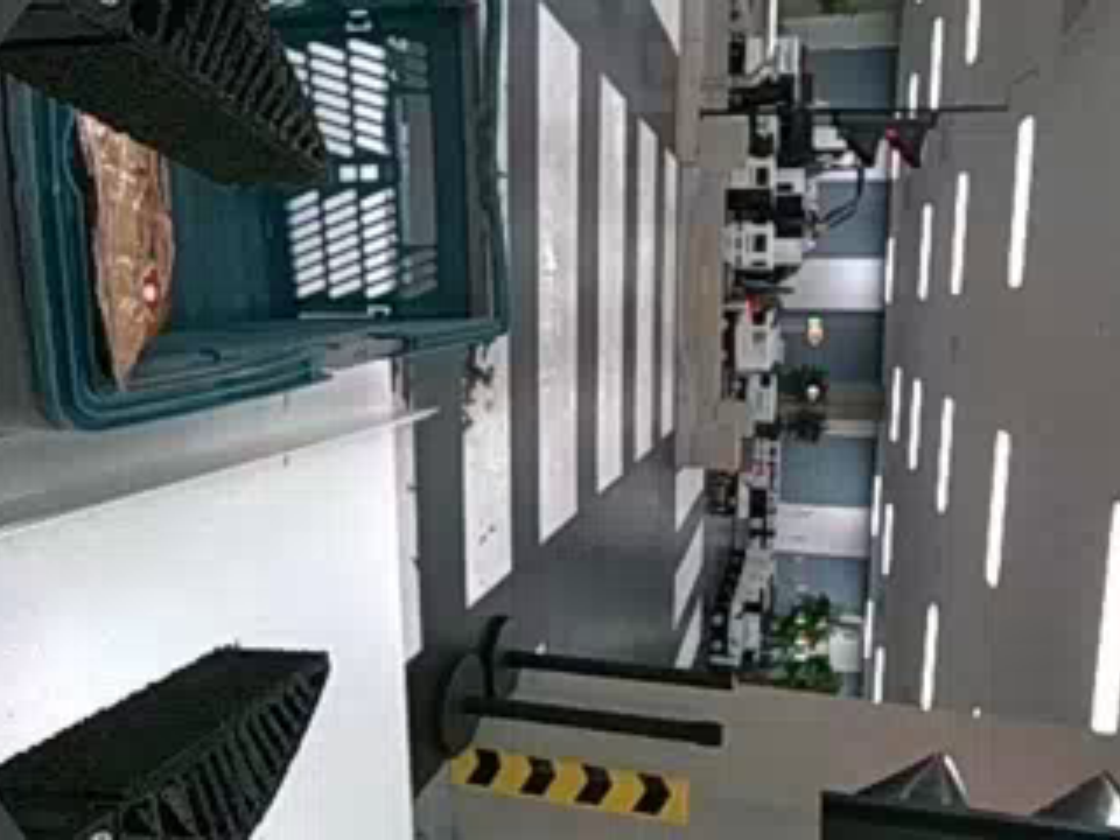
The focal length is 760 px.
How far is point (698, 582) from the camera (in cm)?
875.6
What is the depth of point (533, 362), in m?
3.139
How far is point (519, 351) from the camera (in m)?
2.991
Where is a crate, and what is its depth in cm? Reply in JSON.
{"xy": [271, 358], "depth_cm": 27.2}
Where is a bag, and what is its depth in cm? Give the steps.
Pixel: (134, 246)
Edges: (120, 133), (145, 349)
Size in pixels = √((145 − 120)² + (349 − 133)²) = 217 px
True size ≈ 6.0 cm
Distance = focal length × true size / size in pixels = 760 × 6.0 / 217 = 21.0 cm
